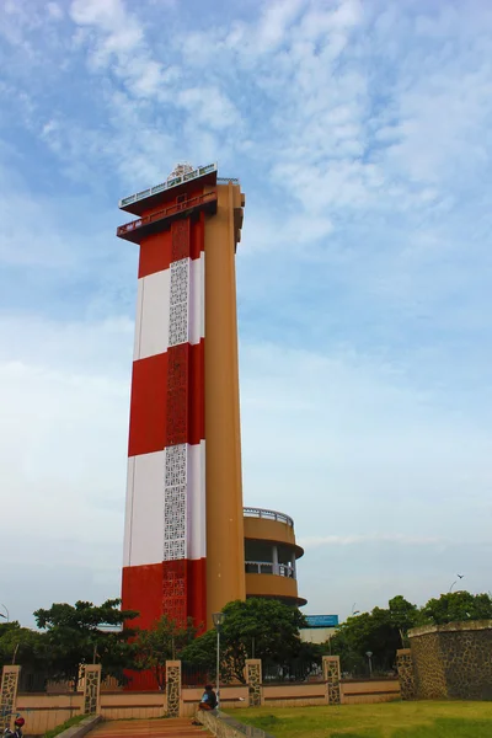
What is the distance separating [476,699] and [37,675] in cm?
2067

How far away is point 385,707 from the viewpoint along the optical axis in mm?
20859

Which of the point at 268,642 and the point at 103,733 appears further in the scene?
the point at 268,642

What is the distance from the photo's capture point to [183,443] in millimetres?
36188

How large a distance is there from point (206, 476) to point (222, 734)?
72.0ft

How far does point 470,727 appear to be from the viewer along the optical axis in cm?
1452

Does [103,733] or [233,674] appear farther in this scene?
[233,674]

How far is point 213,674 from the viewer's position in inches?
1072

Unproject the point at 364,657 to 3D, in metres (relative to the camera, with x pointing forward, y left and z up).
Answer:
(47.97, -9.00, -21.88)

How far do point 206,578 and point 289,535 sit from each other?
1186 centimetres

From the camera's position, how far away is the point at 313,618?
238 feet

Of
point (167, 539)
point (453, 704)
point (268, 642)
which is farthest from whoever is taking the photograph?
point (167, 539)

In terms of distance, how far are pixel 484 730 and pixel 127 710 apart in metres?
14.1

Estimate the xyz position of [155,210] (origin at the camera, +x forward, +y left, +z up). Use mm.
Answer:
(44875, 6415, 11216)

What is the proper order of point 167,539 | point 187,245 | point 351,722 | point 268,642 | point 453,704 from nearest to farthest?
point 351,722 < point 453,704 < point 268,642 < point 167,539 < point 187,245

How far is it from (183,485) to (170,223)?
18.6m

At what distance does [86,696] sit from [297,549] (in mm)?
24466

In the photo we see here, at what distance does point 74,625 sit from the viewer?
1095 inches

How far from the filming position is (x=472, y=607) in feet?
156

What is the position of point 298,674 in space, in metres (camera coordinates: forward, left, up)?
(29.22, -2.42, -14.12)

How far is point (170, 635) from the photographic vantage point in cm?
3000

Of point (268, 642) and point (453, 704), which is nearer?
point (453, 704)

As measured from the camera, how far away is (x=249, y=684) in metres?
24.2
